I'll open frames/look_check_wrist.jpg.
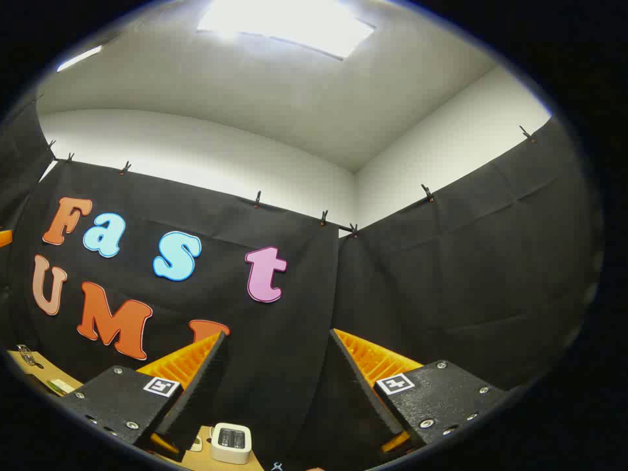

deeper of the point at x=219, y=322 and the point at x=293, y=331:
the point at x=293, y=331
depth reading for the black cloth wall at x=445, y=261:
69 centimeters
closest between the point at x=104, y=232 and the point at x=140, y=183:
the point at x=104, y=232
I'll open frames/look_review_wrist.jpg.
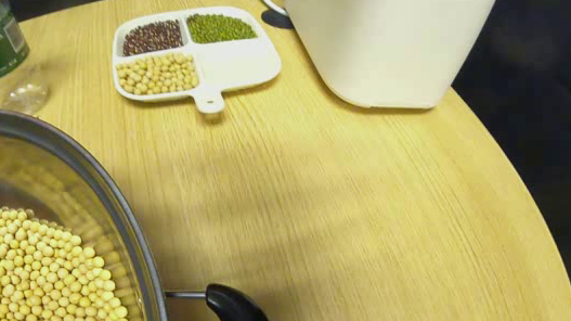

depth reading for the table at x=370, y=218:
26 centimeters
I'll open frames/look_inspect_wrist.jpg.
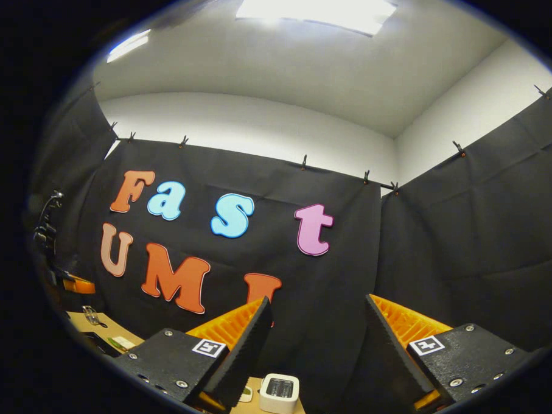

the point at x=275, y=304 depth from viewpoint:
76 centimeters
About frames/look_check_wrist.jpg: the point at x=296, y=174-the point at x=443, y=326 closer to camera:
the point at x=443, y=326
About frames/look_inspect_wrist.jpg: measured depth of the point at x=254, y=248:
82 centimeters
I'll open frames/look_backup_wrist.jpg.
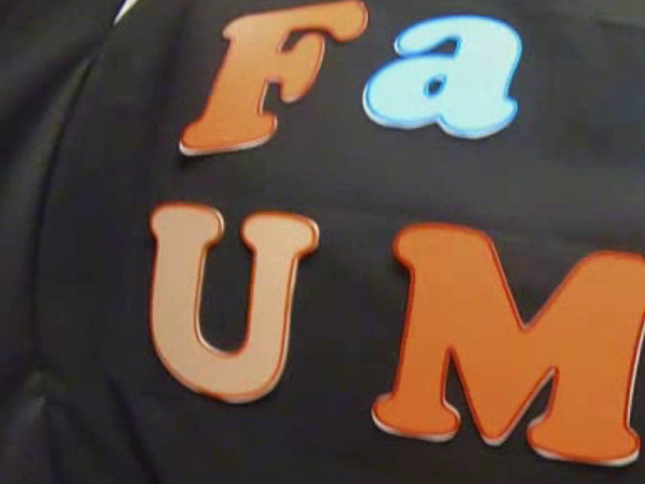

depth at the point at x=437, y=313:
57 centimeters
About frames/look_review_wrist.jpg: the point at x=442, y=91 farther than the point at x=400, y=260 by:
8 centimeters
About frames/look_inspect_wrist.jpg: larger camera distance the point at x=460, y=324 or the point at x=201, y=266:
the point at x=201, y=266
